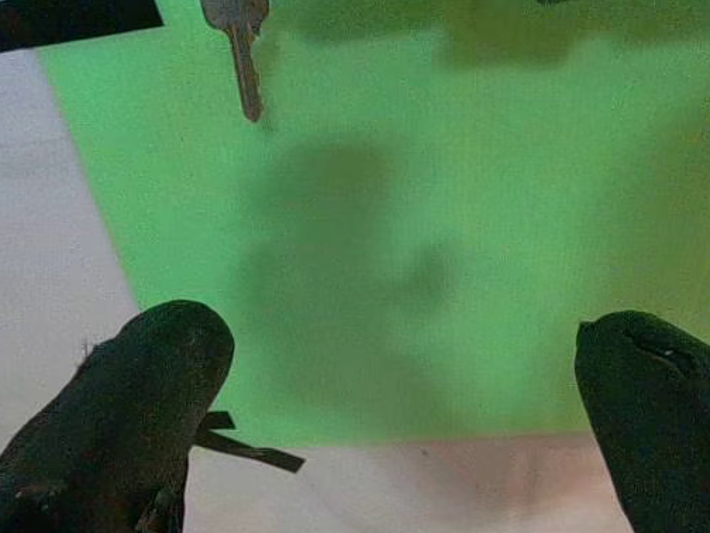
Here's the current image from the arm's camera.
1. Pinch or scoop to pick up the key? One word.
Pinch
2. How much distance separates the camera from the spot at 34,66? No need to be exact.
23 centimeters.
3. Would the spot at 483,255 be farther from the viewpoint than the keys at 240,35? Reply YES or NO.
YES.
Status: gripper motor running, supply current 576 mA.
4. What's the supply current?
576 mA
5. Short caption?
Gripper above a green sheet
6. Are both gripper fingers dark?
Yes, both fingers are dark.
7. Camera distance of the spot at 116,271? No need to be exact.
29 centimeters.
